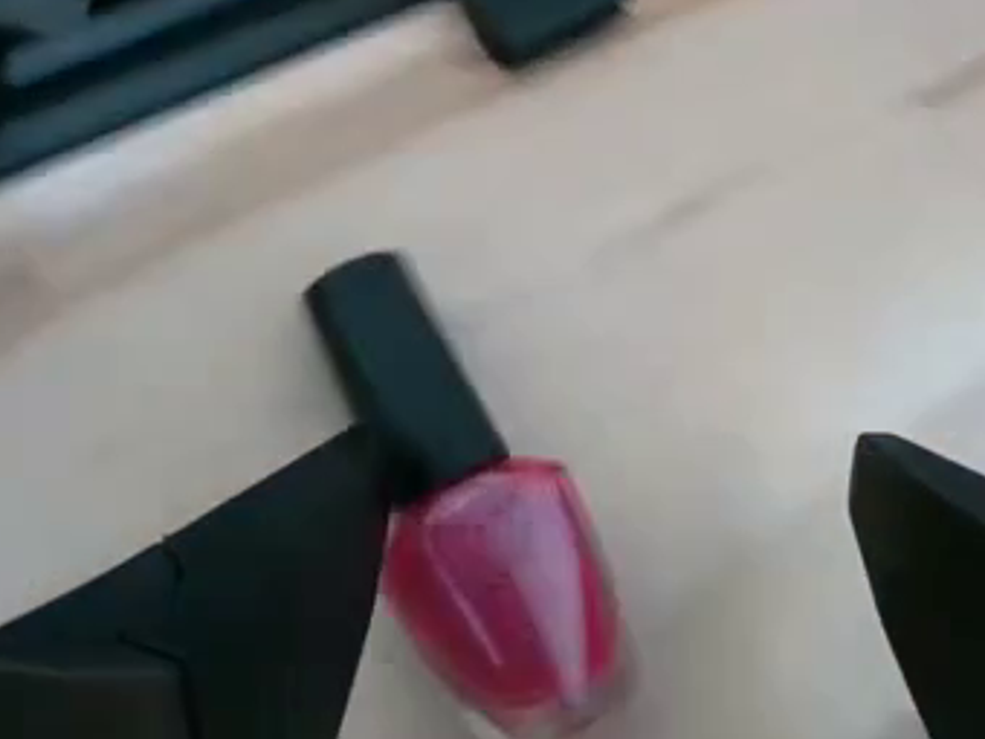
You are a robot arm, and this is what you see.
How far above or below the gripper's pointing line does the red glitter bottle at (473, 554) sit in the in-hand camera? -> I'd say 0.009 meters down.
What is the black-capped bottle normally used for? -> It holds polish for painting nails.
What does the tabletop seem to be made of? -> Light-coloured wood
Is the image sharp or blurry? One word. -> Blurry
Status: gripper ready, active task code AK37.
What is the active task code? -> The active task code is AK37.
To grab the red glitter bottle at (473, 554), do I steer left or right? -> Confirmed: left.
